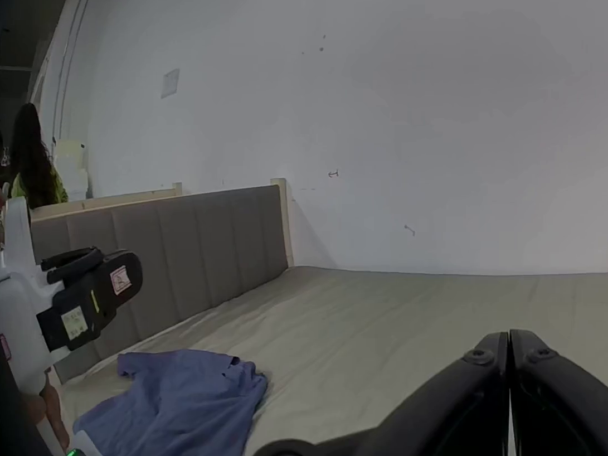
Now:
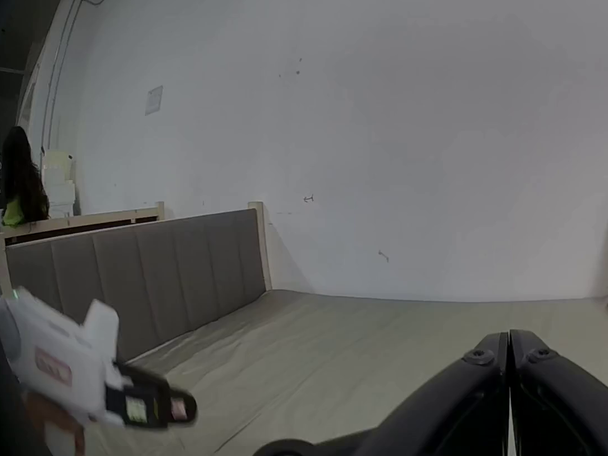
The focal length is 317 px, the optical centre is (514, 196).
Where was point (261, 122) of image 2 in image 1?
[284, 100]
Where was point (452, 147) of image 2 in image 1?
[480, 121]
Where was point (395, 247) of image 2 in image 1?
[422, 220]
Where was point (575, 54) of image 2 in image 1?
[601, 32]
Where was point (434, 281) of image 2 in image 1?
[460, 255]
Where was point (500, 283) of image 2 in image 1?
[526, 256]
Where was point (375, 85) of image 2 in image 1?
[401, 60]
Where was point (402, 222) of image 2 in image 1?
[429, 195]
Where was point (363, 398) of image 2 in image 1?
[398, 366]
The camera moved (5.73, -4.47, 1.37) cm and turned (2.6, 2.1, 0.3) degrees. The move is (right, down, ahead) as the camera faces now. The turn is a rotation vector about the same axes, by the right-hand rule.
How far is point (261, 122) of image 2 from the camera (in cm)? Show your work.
In image 1: (284, 100)
Lens distortion: too large to triangulate
Estimated depth ≈ 109.3 cm
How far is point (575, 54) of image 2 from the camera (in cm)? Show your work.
In image 1: (601, 32)
Lens distortion: too large to triangulate
Estimated depth ≈ 113.8 cm
